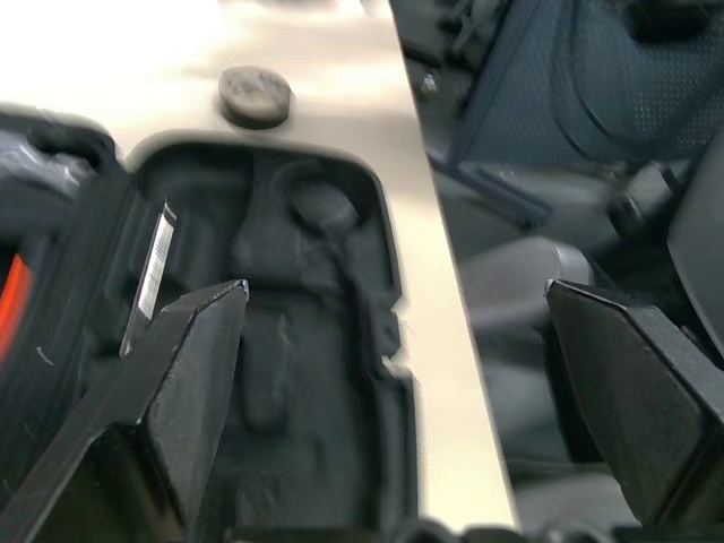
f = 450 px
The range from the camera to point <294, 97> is 34 cm.
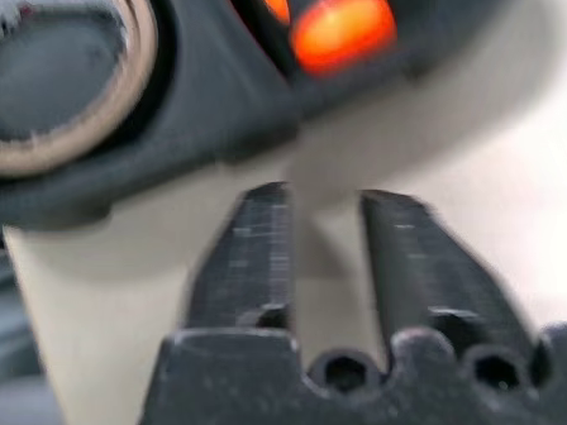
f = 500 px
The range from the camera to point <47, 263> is 12 cm.
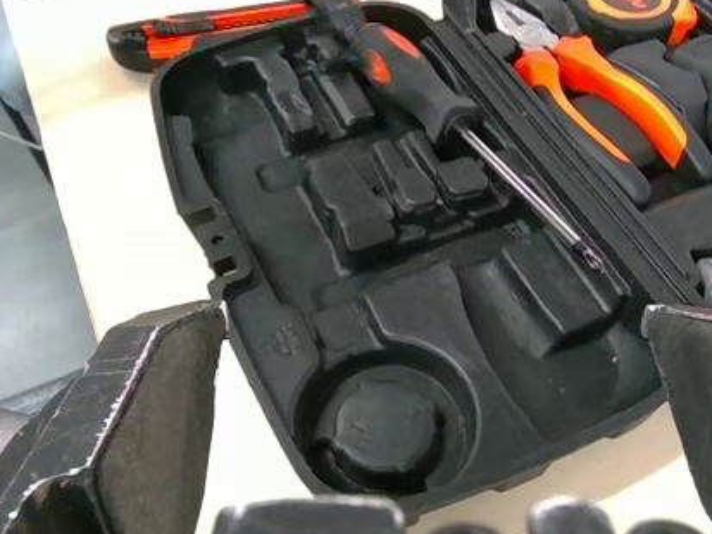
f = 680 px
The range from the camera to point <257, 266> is 26 cm.
